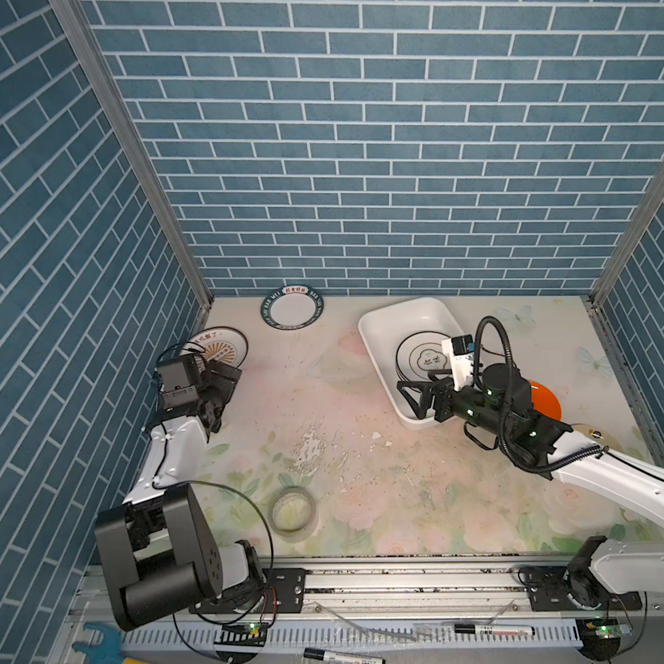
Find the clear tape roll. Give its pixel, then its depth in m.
(293, 512), 0.848 m
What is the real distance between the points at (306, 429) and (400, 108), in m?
0.740
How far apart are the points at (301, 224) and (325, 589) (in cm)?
84.4
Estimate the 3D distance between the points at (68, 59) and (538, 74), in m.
0.896
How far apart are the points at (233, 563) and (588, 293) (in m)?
1.190
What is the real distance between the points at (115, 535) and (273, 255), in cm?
87.2
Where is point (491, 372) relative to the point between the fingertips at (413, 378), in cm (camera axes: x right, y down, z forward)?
10.9, -2.5, -15.6
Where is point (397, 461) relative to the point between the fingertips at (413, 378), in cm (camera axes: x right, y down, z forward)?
-2.7, 19.9, 13.6
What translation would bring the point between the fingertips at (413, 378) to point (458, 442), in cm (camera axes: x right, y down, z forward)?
11.4, 16.5, 16.7
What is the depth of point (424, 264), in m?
1.199
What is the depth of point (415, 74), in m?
0.818
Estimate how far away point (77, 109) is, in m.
0.766
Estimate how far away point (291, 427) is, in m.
0.977
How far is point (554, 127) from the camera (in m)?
0.902
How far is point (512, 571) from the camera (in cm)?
78.0
